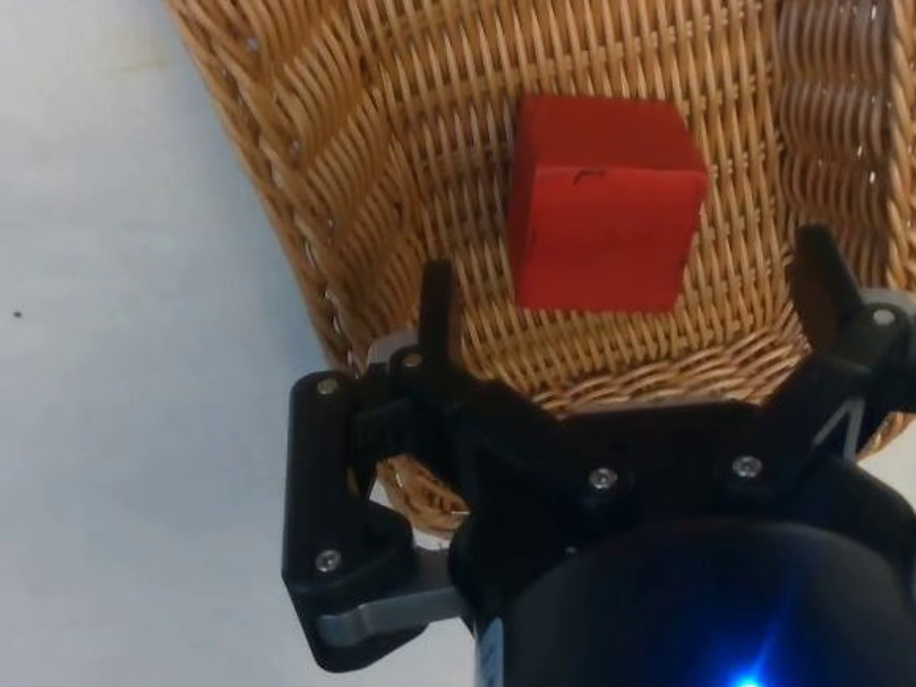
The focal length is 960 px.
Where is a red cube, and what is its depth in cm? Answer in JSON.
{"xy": [608, 172], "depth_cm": 26.2}
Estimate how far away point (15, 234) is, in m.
0.337
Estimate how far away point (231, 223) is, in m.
0.341
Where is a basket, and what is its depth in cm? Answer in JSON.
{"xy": [367, 111], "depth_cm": 29.7}
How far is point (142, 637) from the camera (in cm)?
48.2
